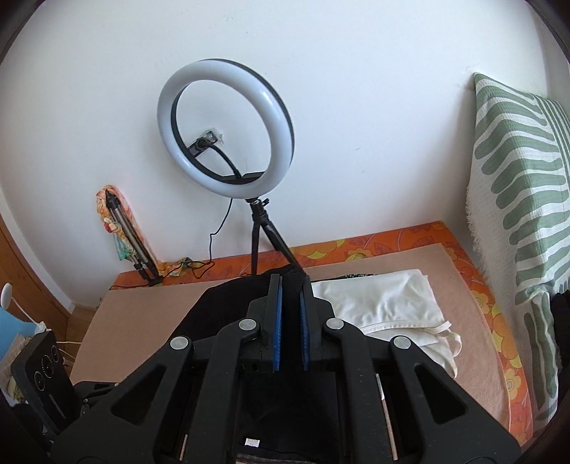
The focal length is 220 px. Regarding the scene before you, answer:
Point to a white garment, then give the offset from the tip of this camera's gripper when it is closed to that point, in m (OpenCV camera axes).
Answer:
(388, 306), offset (0.163, 0.091, 0.180)

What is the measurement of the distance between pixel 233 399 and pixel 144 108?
0.54m

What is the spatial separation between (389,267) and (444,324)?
22.4cm

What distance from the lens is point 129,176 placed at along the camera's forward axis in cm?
46.9

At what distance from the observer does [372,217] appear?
53.7cm

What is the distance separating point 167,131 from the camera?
325 millimetres

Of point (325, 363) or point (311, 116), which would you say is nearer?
point (325, 363)

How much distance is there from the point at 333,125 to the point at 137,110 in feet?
1.46

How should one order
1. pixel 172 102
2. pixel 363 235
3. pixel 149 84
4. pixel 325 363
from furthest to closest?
pixel 363 235 → pixel 149 84 → pixel 172 102 → pixel 325 363

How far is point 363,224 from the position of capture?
550 millimetres

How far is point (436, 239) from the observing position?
489mm

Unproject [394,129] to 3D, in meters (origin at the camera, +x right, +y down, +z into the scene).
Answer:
(0.231, -0.208, 0.394)

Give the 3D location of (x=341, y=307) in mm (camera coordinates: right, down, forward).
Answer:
(88, 128, 328)

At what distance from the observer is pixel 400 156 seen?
430mm

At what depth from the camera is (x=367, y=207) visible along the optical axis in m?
0.52

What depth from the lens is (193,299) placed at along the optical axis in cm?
51.6

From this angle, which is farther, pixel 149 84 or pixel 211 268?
pixel 211 268

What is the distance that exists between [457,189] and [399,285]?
368 millimetres
